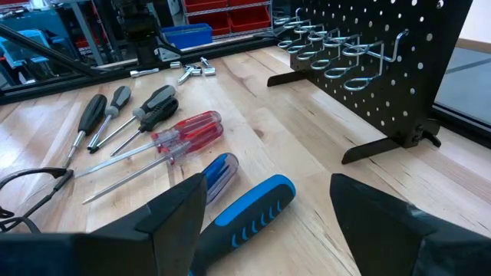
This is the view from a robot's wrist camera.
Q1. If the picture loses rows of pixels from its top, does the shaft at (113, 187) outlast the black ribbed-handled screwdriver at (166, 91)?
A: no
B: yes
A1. B

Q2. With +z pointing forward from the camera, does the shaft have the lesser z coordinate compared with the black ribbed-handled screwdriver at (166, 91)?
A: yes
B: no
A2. A

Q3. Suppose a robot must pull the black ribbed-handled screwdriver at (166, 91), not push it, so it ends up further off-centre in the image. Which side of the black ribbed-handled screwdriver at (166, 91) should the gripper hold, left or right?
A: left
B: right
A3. A

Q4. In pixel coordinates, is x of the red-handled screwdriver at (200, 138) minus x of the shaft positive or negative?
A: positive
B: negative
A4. A

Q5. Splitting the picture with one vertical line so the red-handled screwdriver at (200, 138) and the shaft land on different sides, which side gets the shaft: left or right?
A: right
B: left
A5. B

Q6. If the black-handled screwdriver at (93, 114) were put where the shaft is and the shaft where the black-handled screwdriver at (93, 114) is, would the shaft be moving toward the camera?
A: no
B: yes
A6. A

